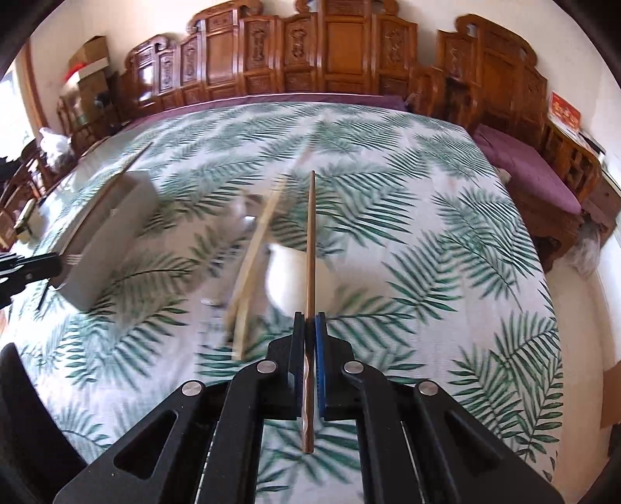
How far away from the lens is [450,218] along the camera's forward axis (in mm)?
252

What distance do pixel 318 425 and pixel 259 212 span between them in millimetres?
216

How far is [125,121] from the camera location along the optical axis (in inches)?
48.58

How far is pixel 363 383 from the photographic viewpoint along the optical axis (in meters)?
0.070

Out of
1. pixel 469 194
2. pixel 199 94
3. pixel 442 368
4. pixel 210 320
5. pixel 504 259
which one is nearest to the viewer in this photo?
pixel 442 368

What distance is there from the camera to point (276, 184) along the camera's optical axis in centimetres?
29.9

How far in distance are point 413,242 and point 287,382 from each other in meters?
0.204

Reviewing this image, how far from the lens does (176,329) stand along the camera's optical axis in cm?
18.4

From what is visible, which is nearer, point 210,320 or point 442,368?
point 442,368

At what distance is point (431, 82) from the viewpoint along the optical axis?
474 mm

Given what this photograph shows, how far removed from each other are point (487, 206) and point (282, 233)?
11.37 inches

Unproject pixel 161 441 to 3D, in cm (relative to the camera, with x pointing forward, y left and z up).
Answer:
(4.4, 4.3, -5.2)

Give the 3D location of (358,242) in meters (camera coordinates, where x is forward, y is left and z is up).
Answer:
(0.233, -0.049, 0.019)

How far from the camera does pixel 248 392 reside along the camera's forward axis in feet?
0.214

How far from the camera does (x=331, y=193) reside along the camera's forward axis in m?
0.282

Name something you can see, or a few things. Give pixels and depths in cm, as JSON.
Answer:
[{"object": "white spoon", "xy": [295, 279], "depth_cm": 18.6}]

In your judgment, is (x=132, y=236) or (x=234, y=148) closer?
(x=132, y=236)

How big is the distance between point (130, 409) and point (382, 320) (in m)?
0.237
